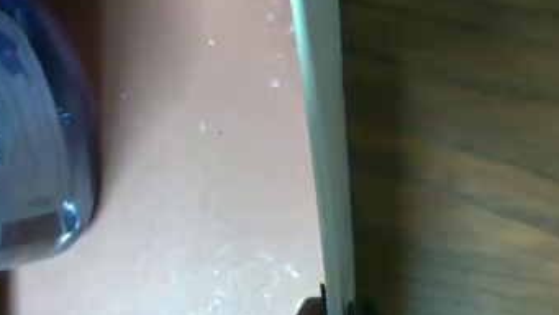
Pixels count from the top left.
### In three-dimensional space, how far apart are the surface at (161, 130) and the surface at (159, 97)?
10 mm

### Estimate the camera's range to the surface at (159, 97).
166 mm

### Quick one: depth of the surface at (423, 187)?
161 mm

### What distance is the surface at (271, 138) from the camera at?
162 mm

